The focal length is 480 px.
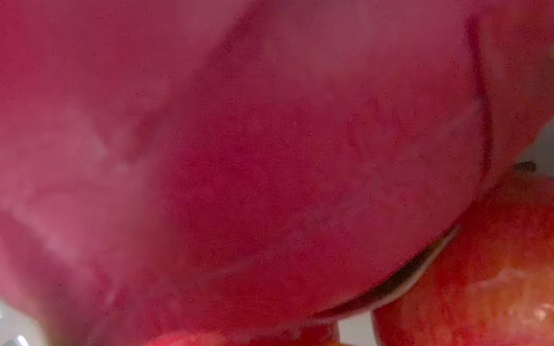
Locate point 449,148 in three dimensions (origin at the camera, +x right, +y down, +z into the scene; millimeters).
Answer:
(20, -2, 54)

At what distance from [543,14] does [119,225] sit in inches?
1.98

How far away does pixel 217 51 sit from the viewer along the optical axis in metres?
0.042

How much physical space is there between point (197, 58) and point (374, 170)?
2.2 centimetres

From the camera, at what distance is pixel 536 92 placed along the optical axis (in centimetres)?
5.6

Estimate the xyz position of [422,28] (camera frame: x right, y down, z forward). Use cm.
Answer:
(1.4, -1.2, 4.5)

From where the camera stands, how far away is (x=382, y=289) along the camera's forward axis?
3.38 inches

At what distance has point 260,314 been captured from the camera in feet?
0.218

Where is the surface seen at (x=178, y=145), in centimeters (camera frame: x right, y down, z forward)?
(-0.9, -0.2, 4.7)

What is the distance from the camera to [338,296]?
7.0 cm

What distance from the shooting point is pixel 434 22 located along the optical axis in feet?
0.149

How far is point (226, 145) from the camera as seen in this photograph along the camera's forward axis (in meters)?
0.047

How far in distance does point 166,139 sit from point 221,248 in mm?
14

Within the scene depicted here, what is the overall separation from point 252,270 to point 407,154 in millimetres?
23

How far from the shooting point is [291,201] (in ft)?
0.171

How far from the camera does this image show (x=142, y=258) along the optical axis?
0.054 m
